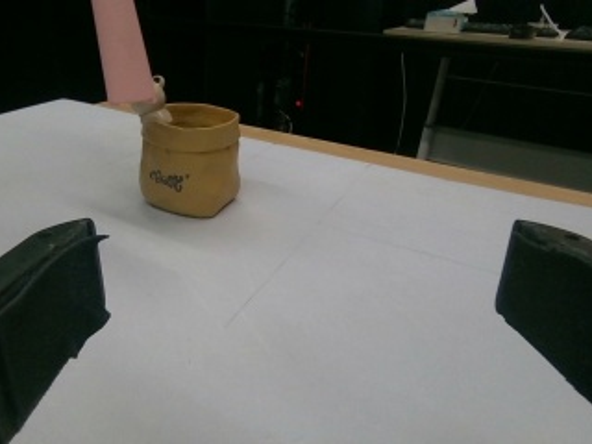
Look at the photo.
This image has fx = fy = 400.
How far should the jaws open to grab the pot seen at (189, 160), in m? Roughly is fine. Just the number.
0.08
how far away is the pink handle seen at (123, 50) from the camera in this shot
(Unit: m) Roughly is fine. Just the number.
0.24
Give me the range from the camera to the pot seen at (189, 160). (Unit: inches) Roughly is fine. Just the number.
12
